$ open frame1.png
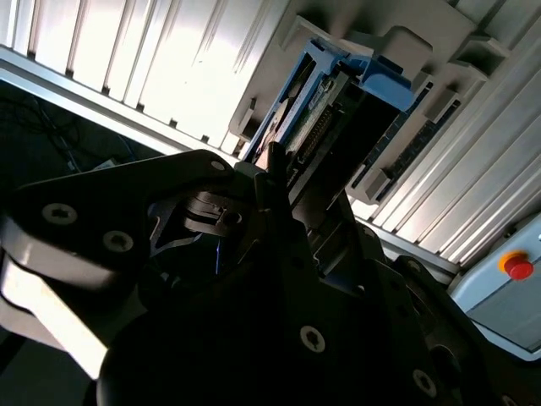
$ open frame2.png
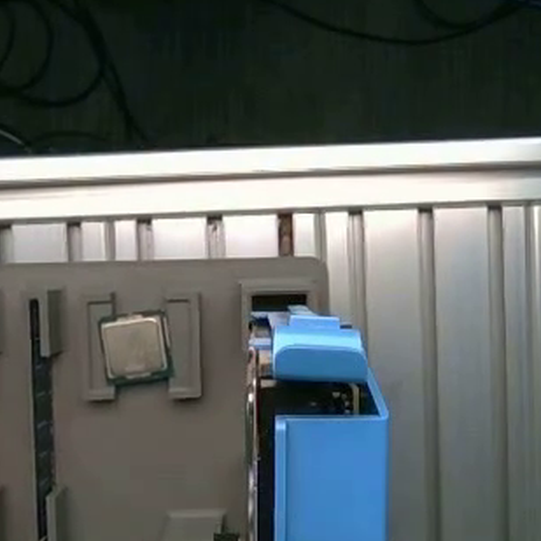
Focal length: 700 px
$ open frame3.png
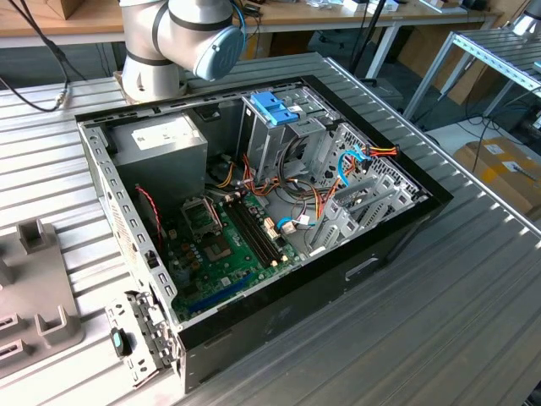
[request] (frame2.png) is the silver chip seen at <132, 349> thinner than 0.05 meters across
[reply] Yes
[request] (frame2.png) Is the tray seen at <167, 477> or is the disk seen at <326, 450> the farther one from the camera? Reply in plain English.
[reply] Given the tray seen at <167, 477> and the disk seen at <326, 450>, the farther one from the lens is the tray.
